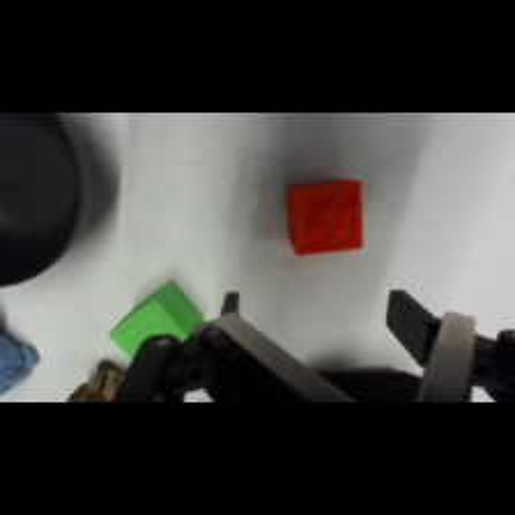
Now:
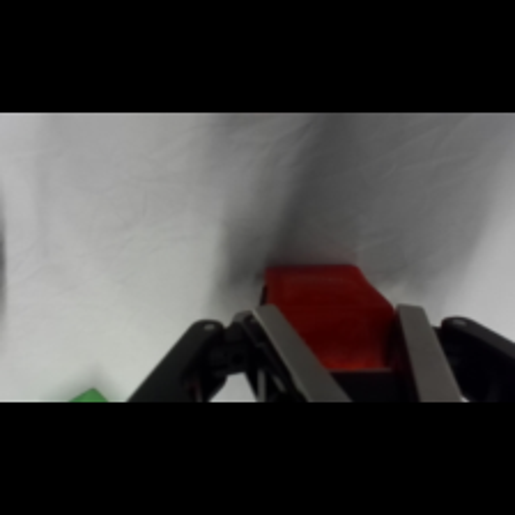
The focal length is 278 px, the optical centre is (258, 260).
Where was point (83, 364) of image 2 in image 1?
[167, 261]
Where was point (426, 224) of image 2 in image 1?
[380, 146]
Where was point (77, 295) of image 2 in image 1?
[164, 210]
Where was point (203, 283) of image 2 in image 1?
[245, 196]
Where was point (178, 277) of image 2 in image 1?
[229, 192]
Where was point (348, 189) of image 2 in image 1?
[331, 127]
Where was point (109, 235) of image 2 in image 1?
[186, 167]
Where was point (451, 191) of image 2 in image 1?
[392, 125]
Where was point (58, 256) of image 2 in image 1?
[154, 184]
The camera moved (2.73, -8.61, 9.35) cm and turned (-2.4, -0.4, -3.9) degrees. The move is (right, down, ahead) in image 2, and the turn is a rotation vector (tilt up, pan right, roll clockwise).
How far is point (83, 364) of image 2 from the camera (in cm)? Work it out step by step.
Same point in image 1: (167, 261)
Lens distortion: small
Without the rotation = (167, 261) rotated by (2.4, 0.4, 3.9) degrees = (170, 243)
Shift in y = 243 − 364 = -121 px
Pixels from centre = 243 − 260 = -17 px
Depth = (focal length × move down − pixels from centre × move ahead) / shift = (278 × (-8.61) − (-17) × 9.35) / (-121) = (-2393.58 − (-158.95)) / (-121) = -2234.63 / (-121) = 18.5 cm
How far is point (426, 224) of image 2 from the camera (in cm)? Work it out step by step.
Same point in image 1: (380, 146)
Lens distortion: small
Without the rotation = (380, 146) rotated by (2.4, 0.4, 3.9) degrees = (393, 141)
Shift in y = 141 − 224 = -83 px
Pixels from centre = 141 − 260 = -119 px
Depth = (focal length × move down − pixels from centre × move ahead) / shift = (278 × (-8.61) − (-119) × 9.35) / (-83) = (-2393.58 − (-1112.65)) / (-83) = -1280.93 / (-83) = 15.4 cm
